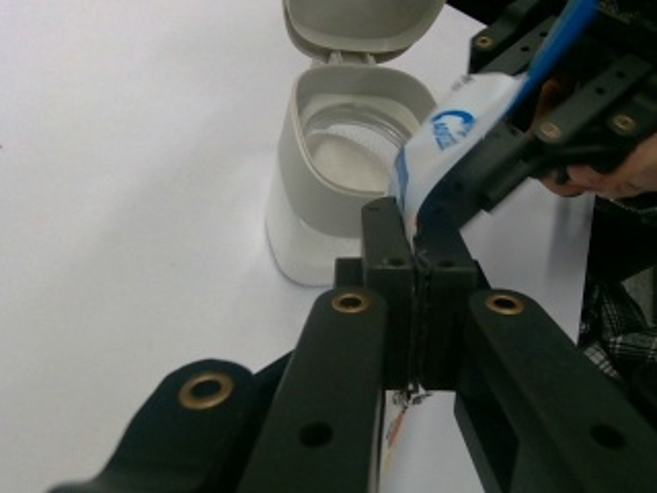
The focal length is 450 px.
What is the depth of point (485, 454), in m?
0.073
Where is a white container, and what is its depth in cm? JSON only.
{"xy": [360, 105], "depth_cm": 23.3}
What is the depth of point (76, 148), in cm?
26.4
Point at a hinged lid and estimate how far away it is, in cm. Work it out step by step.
Pixel: (376, 27)
Edge pixels: (288, 30), (426, 30)
Apparent size = 426 − 288 = 138 px
Actual size ≈ 6.7 cm
Distance from the camera = focal length × actual size / apparent size = 450 × 6.7 / 138 = 21.8 cm
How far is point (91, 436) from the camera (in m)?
0.202
